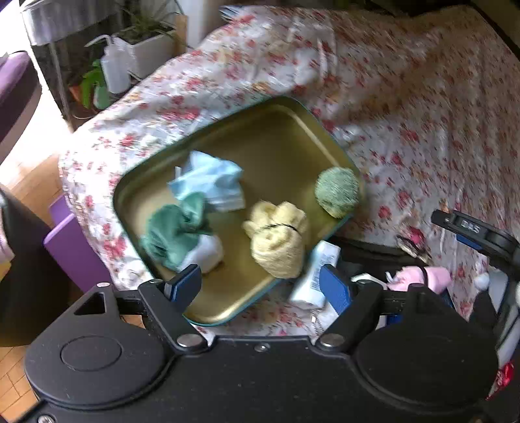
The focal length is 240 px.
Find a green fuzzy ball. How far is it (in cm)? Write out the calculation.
Pixel: (336, 191)
Edges: (336, 166), (336, 218)
Size in pixels = 218 − 166 = 52 px
Actual size ≈ 6.8 cm
Depth = focal length × actual size ÷ size in pixels = 240 × 6.8 ÷ 52 = 31.4 cm
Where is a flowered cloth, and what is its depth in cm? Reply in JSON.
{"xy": [406, 114], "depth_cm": 43.2}
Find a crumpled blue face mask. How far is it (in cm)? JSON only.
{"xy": [208, 182], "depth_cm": 25.1}
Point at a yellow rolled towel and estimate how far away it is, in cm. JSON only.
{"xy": [276, 241], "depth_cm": 22.9}
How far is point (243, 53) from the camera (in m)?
0.322
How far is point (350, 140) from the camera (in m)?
0.370
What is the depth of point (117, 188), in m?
0.247
